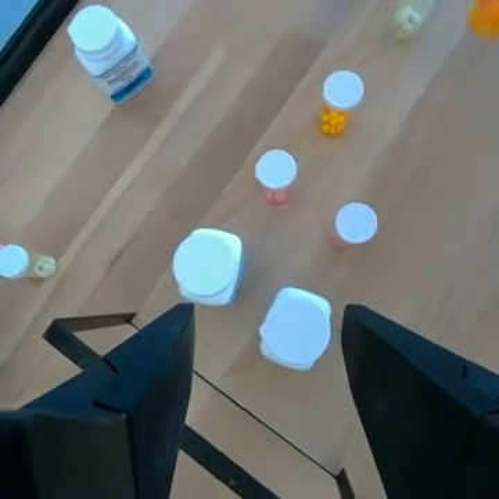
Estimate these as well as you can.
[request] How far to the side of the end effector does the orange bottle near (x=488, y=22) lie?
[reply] 0.12m right.
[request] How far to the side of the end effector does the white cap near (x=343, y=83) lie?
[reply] 0.07m right.
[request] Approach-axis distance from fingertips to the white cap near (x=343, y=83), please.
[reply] Approximately 0.23m.
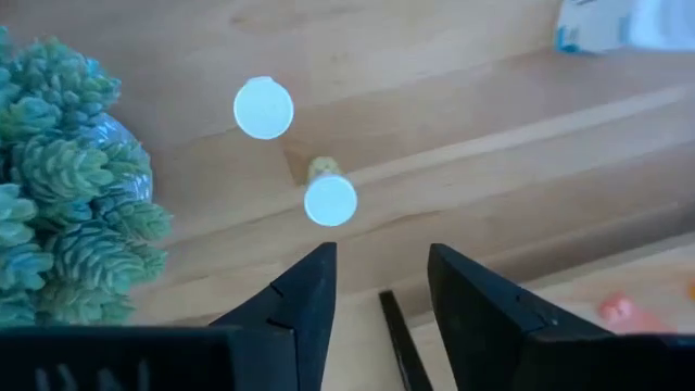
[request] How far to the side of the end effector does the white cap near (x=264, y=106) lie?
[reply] 0.05m left.
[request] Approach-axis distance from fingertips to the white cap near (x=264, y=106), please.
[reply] Approximately 0.06m.
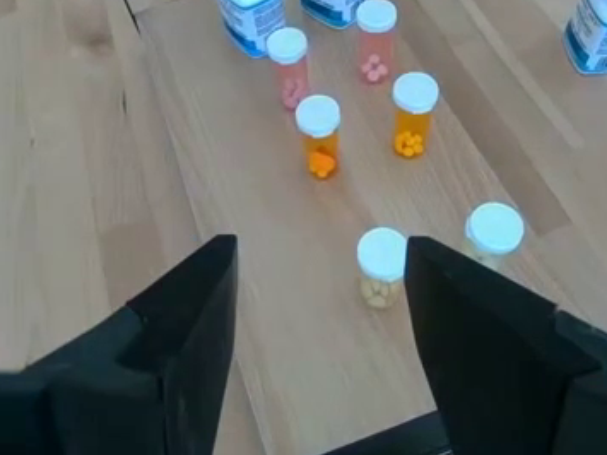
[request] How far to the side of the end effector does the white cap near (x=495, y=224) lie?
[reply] 0.10m right.
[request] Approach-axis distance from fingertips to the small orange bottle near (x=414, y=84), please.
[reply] Approximately 0.24m.
